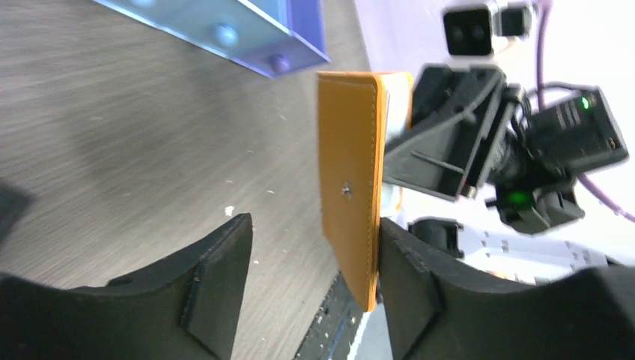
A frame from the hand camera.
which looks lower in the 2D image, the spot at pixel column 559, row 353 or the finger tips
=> the spot at pixel column 559, row 353
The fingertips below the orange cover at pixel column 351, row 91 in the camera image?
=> yes
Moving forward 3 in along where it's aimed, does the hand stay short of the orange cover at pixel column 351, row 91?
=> no
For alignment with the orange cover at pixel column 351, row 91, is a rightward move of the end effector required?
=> yes
